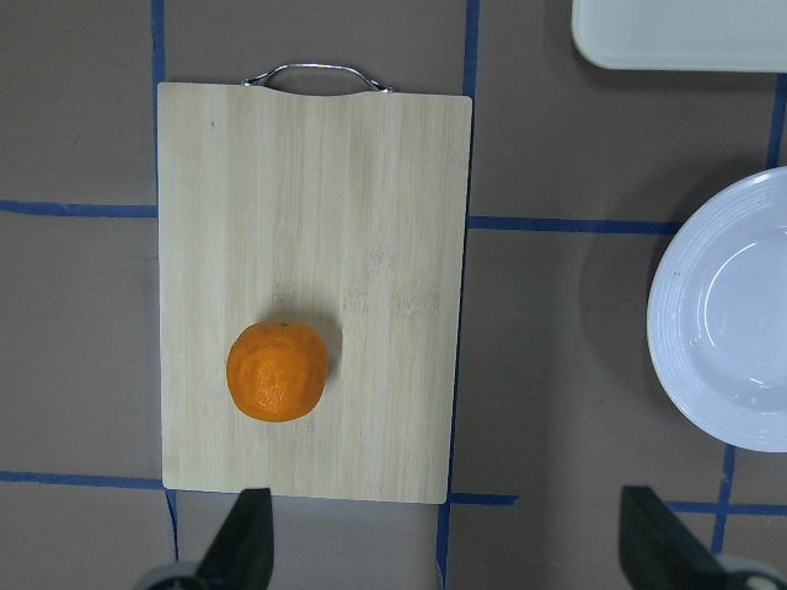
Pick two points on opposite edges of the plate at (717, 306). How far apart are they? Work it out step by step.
Physical span ≈ 18.7 cm
Opposite edges: (716, 196), (716, 436)
Span in pixels = 436 - 196 = 240 px
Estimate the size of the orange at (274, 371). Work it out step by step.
Physical span ≈ 7.3 cm
Opposite edges: (226, 371), (327, 371)
Span in pixels = 327 - 226 = 101 px
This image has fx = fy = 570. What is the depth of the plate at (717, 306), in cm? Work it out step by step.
Depth = focal length * physical span / span in pixels = 570 * 18.7 / 240 = 44.4 cm
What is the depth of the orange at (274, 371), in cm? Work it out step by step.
Depth = focal length * physical span / span in pixels = 570 * 7.3 / 101 = 41.2 cm
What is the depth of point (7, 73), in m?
0.450
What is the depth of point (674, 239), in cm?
42.3
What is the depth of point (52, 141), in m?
0.458
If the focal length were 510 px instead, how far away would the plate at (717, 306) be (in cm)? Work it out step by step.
Depth = focal length * physical span / span in pixels = 510 * 18.7 / 240 = 39.7 cm
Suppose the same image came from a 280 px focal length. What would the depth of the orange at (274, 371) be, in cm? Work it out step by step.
Depth = focal length * physical span / span in pixels = 280 * 7.3 / 101 = 20.2 cm
